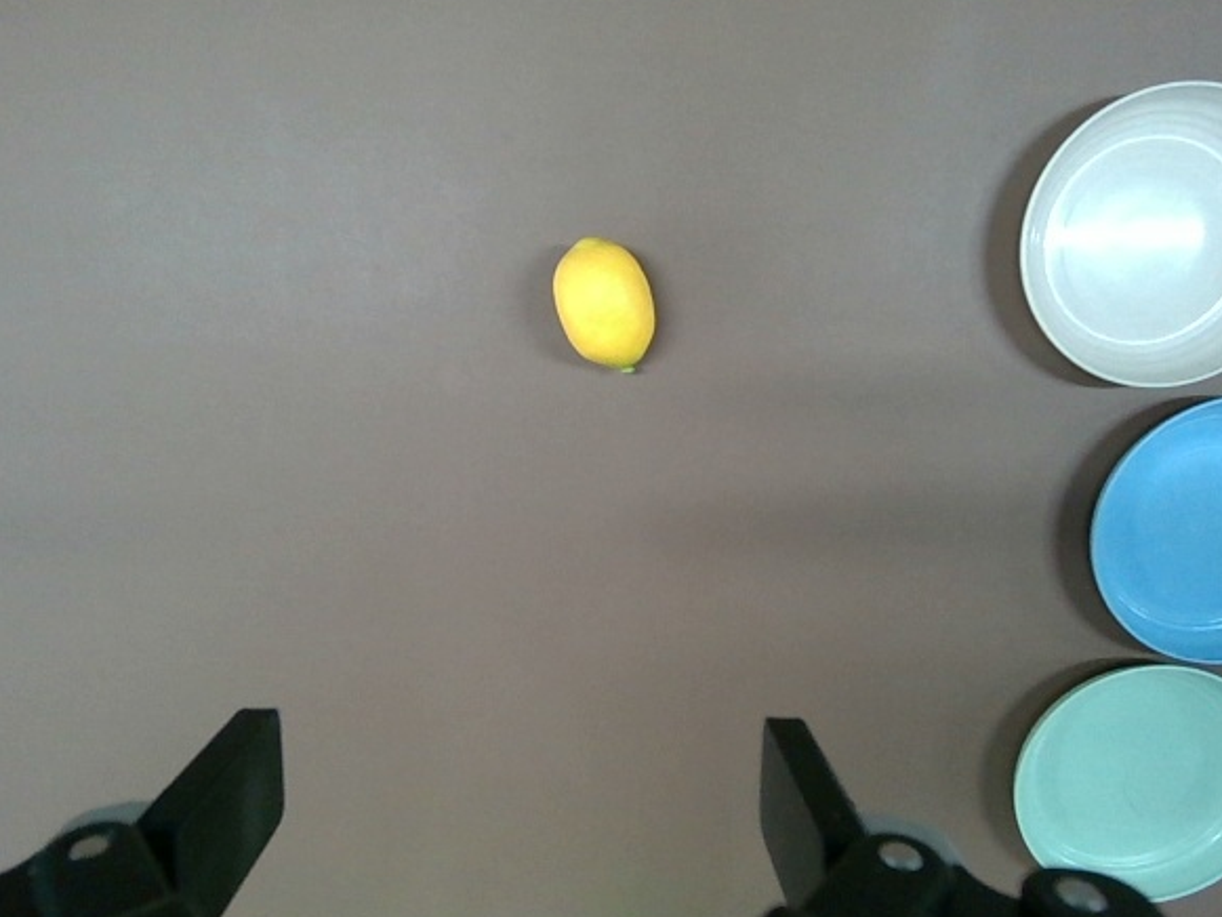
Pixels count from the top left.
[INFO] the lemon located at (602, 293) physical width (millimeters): 63
